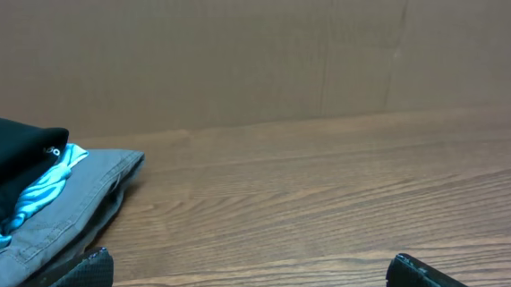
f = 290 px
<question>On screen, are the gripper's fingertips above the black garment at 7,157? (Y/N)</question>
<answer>N.</answer>
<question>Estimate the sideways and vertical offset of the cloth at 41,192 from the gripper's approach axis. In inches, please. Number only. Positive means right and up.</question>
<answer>(-9.0, -3.8)</answer>
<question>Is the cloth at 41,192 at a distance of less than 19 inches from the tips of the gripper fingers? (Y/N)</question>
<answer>Y.</answer>
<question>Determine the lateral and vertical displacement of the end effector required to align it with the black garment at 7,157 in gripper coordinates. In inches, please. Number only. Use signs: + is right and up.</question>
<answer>(-9.6, -2.0)</answer>
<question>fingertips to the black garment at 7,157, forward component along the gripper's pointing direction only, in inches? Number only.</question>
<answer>7.4</answer>
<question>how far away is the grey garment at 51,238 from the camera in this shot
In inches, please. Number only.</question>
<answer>10.3</answer>
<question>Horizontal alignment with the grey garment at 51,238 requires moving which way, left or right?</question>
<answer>left</answer>
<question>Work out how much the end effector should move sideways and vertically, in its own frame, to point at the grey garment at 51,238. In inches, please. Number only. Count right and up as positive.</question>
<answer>(-7.1, -4.1)</answer>
